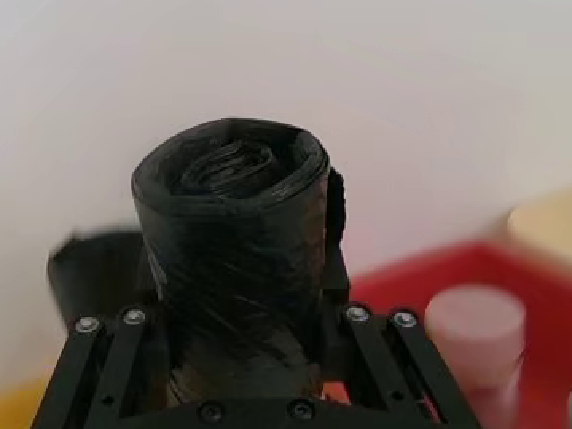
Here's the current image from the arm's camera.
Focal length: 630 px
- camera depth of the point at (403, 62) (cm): 41
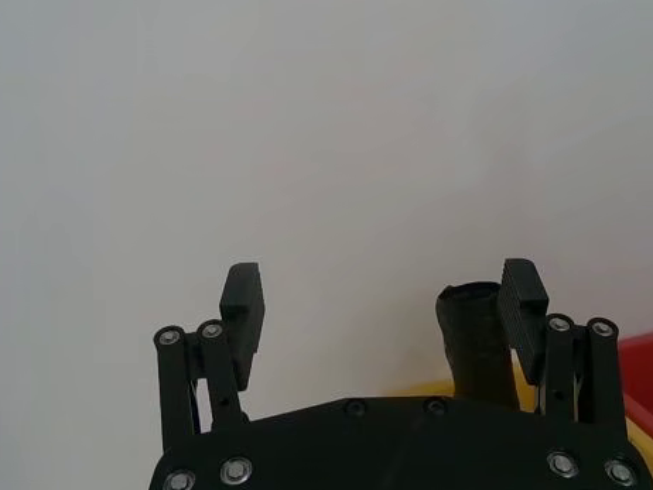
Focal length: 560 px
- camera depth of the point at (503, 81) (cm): 43
